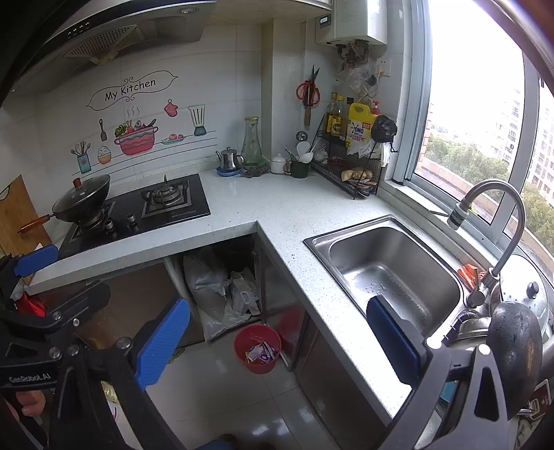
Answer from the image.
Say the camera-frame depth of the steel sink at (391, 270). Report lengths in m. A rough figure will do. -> 0.73 m
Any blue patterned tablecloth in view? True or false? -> False
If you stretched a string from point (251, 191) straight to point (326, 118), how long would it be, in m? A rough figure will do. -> 0.54 m
